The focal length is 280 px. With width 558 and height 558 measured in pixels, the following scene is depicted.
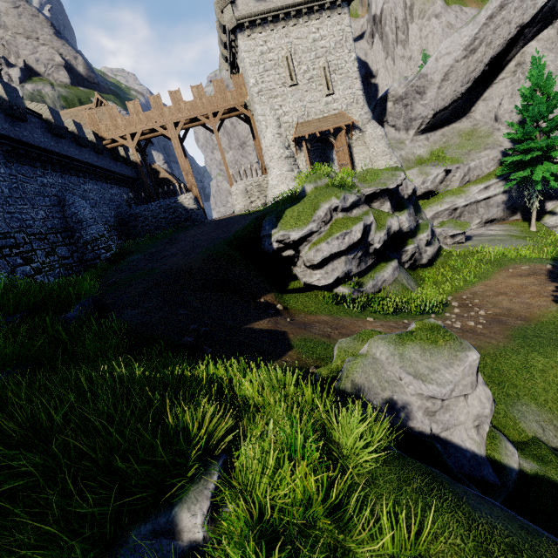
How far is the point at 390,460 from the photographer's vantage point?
374cm

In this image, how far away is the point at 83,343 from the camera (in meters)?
6.37

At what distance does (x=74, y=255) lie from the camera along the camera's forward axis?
61.4ft

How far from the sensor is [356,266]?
14406 mm

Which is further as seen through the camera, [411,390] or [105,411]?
[411,390]

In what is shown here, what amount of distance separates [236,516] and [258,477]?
1.46 feet

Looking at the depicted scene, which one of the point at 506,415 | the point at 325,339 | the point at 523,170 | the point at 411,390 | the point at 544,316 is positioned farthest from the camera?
the point at 523,170

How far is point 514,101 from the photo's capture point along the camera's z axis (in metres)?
26.8

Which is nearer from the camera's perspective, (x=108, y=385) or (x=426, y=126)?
(x=108, y=385)

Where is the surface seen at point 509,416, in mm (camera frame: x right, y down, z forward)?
(6002, 3574, 7262)

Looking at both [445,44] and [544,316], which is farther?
[445,44]

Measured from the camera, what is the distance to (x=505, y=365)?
8.77 m

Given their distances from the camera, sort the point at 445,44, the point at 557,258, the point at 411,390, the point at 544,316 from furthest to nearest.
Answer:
the point at 445,44 > the point at 557,258 > the point at 544,316 > the point at 411,390

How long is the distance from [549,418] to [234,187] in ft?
89.0

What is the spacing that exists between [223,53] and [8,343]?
34254 mm

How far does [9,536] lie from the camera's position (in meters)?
2.75

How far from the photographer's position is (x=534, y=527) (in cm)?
326

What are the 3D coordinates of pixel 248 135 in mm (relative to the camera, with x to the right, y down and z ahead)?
(-5795, -27631, 53750)

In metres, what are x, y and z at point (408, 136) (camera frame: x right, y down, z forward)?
(14.66, -16.14, 31.59)

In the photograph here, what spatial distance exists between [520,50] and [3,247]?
4320 cm

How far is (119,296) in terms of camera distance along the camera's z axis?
36.7 feet

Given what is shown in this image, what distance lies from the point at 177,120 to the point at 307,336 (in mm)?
26249

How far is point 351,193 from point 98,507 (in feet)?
49.2
